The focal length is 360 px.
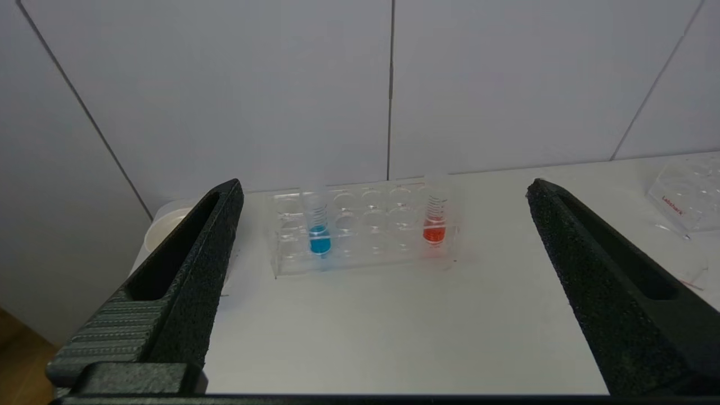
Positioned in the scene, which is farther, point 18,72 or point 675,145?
point 675,145

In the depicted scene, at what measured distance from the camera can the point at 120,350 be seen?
0.063 metres

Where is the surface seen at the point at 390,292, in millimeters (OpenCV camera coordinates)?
(43, 117, 458)

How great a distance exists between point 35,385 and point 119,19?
1296 millimetres

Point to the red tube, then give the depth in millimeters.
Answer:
(434,224), 459 millimeters

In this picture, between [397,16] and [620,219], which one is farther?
[620,219]

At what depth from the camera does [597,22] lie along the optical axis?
463 millimetres

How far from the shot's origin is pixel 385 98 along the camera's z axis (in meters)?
0.506

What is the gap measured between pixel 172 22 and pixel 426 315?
0.449m

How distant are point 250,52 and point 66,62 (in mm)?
216

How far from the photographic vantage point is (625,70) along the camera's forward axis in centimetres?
51.4

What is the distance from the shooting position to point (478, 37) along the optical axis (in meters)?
0.461

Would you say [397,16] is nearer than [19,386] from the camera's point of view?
Yes

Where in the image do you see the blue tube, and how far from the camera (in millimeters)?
(319,237), 456 millimeters

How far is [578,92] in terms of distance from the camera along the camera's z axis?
21.09 inches

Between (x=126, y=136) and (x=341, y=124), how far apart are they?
0.304 m

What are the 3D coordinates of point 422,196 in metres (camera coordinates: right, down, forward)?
(0.100, -0.005, 0.550)

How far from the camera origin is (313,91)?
0.488 metres

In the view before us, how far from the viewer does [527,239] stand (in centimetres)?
51.5
